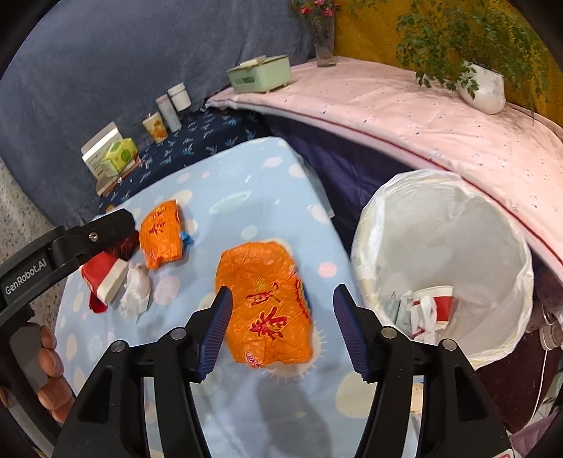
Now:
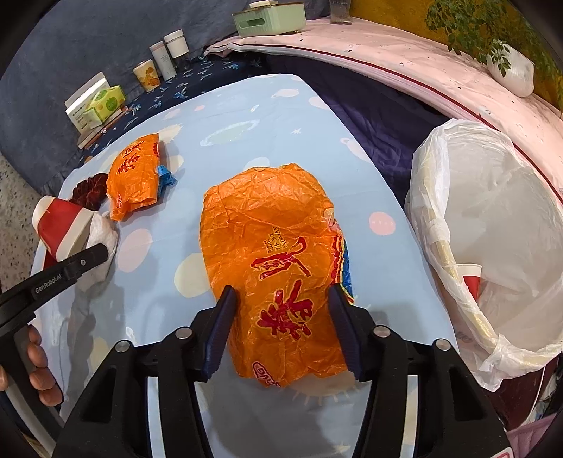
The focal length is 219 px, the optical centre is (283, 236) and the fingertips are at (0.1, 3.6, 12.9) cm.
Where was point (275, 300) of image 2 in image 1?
[260, 317]
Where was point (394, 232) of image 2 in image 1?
[336, 274]
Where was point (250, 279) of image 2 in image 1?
[244, 305]
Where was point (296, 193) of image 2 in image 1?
[273, 256]
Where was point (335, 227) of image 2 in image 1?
[295, 275]
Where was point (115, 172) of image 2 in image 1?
[147, 232]
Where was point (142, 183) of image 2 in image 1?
[170, 244]
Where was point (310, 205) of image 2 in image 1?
[281, 262]
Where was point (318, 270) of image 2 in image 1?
[286, 300]
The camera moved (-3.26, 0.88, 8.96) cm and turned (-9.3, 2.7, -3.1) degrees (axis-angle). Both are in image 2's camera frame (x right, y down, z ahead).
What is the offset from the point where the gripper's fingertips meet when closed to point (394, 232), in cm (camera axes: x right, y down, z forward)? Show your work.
Same point in image 1: (336, 274)
Lens distortion: too large to triangulate
Depth: about 13.5 cm
Right of the camera: about 7.6 cm
Down from the camera: about -0.3 cm
From the fingertips = (right, down, depth) - fingertips = (7.6, -0.3, 13.5) - (0.1, 3.6, 12.9) = (7.5, -3.9, 0.6) cm
Would closing now pinch that exact spot? no
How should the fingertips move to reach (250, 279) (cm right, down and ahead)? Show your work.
Same point in image 1: (244, 305)
Lens distortion: too large to triangulate
Depth: about 11.3 cm
Right of the camera = (x - centre x) * depth / focal length = (250 - 283) * 11.3 / 219 = -1.7 cm
Down from the camera = (y - centre y) * depth / focal length = (279 - 236) * 11.3 / 219 = 2.2 cm
From the fingertips = (right, down, depth) - fingertips = (-1.7, 2.2, 11.3) - (0.1, 3.6, 12.9) = (-1.8, -1.4, -1.6) cm
Would closing now pinch that exact spot? maybe
